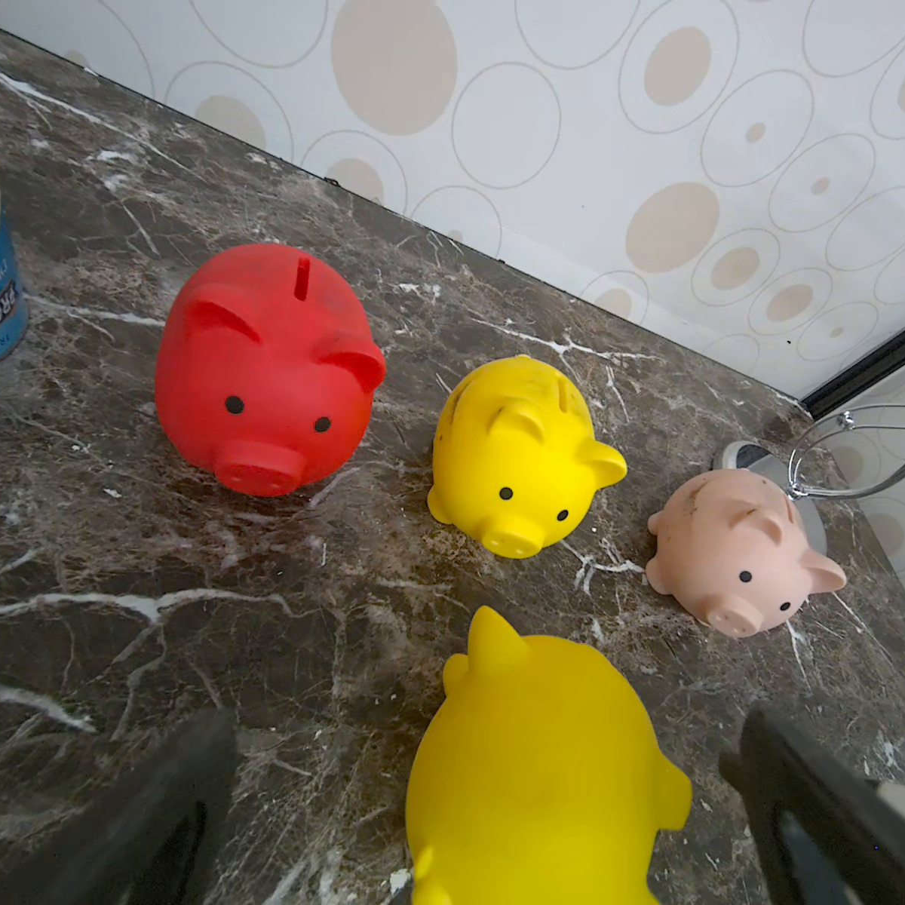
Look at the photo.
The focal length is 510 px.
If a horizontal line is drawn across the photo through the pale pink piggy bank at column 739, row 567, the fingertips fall below it.
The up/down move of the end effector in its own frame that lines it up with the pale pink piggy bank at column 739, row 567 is 130 mm down.
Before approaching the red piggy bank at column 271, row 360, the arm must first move 89 mm left and 24 mm up.
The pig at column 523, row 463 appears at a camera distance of 270 mm.
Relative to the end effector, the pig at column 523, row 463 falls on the right.
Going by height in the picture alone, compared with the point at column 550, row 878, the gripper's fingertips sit higher.
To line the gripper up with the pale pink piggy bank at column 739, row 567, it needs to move 171 mm right.
